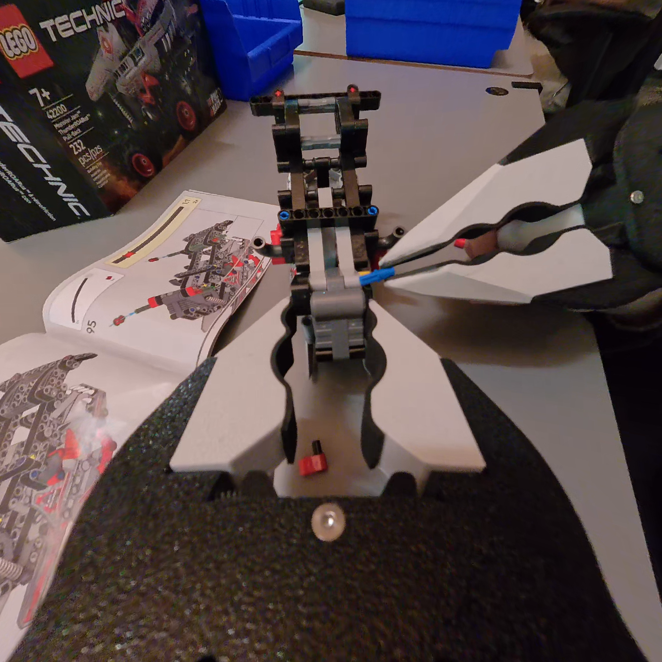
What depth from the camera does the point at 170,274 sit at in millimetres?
222

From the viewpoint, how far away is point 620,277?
0.13 m

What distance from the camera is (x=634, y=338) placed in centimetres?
19.6

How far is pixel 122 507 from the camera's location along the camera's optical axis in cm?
5.5

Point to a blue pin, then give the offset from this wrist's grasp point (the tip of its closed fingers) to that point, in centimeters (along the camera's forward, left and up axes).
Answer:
[376, 276], offset (-2.9, -2.0, 1.0)

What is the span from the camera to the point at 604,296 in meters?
0.13

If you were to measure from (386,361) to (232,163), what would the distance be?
0.34m

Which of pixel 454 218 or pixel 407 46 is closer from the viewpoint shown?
pixel 454 218

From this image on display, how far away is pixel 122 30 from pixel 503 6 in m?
0.55

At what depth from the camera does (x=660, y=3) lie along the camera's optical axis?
63.9 centimetres

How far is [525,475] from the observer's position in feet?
0.20

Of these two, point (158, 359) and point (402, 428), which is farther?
point (158, 359)

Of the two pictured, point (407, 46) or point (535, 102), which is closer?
point (535, 102)

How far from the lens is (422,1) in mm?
451

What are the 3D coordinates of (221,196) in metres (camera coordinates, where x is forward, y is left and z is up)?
(0.292, 0.115, 0.141)

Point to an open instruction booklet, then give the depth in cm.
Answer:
(136, 286), 20.7 cm

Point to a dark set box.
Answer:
[89, 107]

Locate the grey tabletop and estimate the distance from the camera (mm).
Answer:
(448, 150), 347 mm

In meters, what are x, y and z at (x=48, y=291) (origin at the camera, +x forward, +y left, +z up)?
(0.223, 0.227, 0.032)

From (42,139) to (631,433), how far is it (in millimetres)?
464
